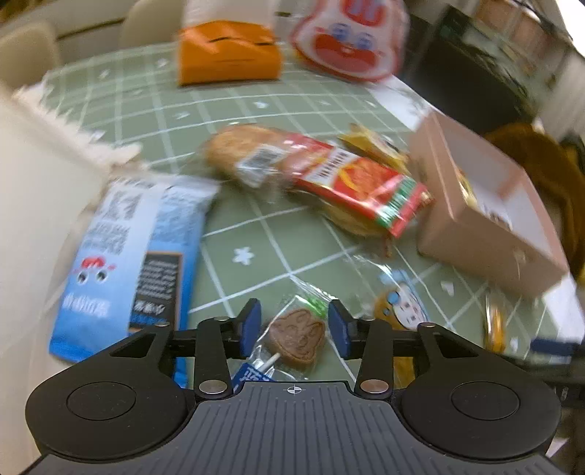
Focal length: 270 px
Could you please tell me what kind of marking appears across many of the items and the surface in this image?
Many of the items and parts of the surface are covered with wavy, broken light-coloured squiggles.

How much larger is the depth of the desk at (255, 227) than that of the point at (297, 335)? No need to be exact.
Roughly 6 centimetres.

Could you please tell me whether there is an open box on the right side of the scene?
Yes, there is.

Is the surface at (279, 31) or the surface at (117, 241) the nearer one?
The surface at (117, 241).

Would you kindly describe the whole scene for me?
A black gripper reaches in from the bottom of the view over a grey-green surface scattered with small, colourful packets. An open box stands on the right, and a pale, out-of-focus shape fills part of the left edge. Wavy light markings run over much of the scene.

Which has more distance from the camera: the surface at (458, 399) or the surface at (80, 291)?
The surface at (80, 291).

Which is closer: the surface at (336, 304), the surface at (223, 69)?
The surface at (336, 304).

